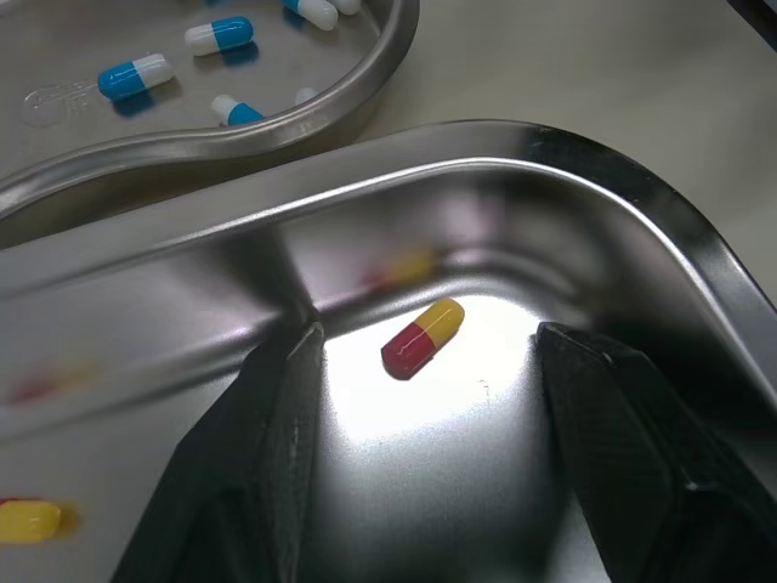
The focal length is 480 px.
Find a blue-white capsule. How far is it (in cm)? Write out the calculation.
Location: (130, 78)
Endpoints: (100, 88), (169, 65)
Size in the image = sqrt((169 - 100)**2 + (88 - 65)**2) = 73 px
Real size ~ 1.9 cm
Depth = focal length * real size / size in the image = 480 * 1.9 / 73 = 12.5 cm
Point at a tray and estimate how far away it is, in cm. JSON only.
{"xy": [532, 225], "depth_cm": 10.1}
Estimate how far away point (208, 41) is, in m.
0.134
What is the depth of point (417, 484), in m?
0.097
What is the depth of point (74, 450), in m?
0.097
